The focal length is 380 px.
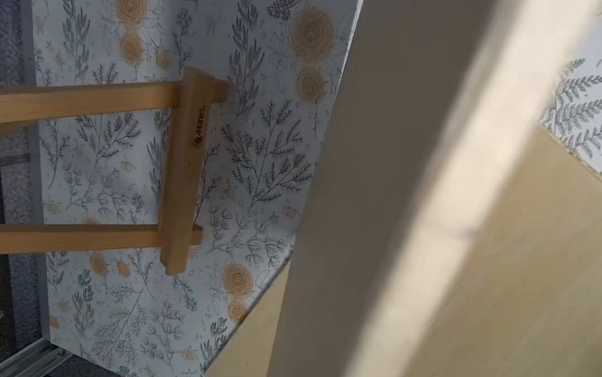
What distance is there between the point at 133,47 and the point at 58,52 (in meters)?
0.10

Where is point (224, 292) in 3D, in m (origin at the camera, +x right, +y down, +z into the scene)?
(-0.088, 0.116, 0.449)

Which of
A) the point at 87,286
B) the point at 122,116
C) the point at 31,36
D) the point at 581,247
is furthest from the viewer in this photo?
the point at 87,286

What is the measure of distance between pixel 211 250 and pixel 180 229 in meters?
0.07

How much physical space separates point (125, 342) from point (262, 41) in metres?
0.42

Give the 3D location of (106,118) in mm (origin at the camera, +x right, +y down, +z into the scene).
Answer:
(-218, -73, 449)

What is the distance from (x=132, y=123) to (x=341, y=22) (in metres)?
0.26

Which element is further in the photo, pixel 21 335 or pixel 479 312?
pixel 21 335

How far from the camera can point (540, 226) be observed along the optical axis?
1.000 feet

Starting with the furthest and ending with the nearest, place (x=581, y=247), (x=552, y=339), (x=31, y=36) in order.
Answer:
(x=31, y=36) > (x=552, y=339) > (x=581, y=247)

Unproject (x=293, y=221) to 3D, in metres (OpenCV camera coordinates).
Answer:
(-0.006, 0.033, 0.395)

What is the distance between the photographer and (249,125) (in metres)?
0.39

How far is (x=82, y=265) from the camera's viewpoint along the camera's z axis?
0.52m

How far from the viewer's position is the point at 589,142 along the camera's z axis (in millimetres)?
287

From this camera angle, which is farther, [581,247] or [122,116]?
[122,116]

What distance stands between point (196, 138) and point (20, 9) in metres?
0.31

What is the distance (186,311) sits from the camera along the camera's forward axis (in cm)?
47.6

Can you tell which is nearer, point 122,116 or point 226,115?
point 226,115

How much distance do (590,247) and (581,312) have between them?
5.6cm

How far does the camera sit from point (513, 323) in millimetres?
329

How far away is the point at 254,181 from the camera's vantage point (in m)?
0.40

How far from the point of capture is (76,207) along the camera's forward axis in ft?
1.63

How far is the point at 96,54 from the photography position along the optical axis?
43.3 centimetres
